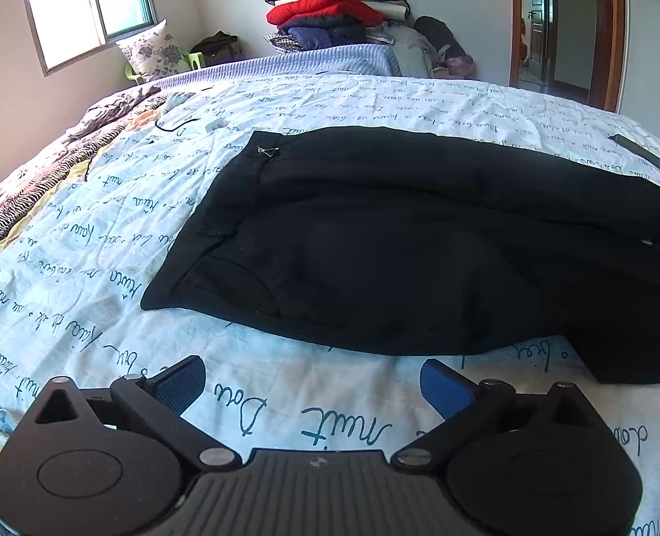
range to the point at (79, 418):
5.9 cm.
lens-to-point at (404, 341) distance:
18.8 cm.
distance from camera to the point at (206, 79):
126.8 cm.
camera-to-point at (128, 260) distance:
29.5 cm.
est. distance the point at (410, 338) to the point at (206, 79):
152.2 cm.
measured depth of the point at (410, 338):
18.8 cm.
